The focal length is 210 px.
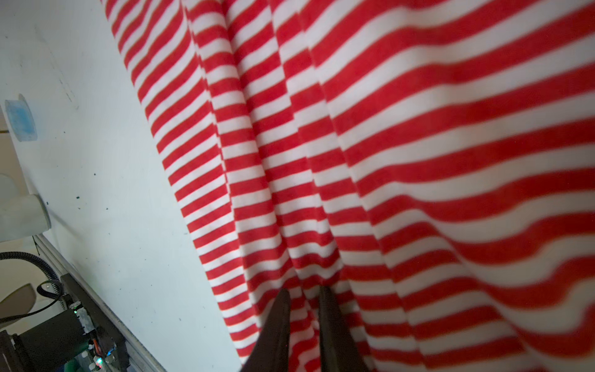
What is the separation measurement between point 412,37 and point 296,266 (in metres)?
0.087

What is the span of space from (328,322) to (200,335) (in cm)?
15.3

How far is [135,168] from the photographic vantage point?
0.529 feet

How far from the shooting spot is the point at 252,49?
0.081 meters

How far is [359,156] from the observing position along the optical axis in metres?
0.064

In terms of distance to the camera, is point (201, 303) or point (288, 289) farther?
point (201, 303)

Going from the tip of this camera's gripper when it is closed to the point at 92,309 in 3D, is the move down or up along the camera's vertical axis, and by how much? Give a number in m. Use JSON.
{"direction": "down", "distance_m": 0.127}

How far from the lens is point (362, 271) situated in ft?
0.248

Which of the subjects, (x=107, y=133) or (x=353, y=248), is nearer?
(x=353, y=248)

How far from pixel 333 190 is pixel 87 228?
0.342 metres

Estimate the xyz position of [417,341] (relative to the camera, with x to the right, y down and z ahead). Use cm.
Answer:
(3.8, 5.0, 7.0)

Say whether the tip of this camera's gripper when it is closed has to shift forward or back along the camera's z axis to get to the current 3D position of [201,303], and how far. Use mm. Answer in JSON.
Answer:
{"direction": "forward", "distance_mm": 62}

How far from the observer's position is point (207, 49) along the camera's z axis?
81 millimetres

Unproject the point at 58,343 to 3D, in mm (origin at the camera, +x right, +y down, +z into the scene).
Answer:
(-337, 208, 286)

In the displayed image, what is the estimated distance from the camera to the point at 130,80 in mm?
137

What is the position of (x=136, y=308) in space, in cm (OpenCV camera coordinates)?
(-19.2, 13.7, 23.7)

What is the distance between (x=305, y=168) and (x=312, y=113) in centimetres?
2.0

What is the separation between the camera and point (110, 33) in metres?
0.136

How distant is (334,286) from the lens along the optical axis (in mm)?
88

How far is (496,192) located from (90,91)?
0.262m

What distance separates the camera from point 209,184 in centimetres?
10.7

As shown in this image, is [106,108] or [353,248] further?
[106,108]

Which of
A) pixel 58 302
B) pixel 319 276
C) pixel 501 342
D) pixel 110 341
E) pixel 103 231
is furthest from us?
pixel 58 302

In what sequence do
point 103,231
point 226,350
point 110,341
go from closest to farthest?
point 226,350
point 103,231
point 110,341

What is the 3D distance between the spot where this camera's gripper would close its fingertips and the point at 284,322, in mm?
19

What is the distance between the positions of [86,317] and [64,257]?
5.65 inches

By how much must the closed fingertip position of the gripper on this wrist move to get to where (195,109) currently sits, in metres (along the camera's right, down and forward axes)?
(-0.051, -0.083, 0.006)
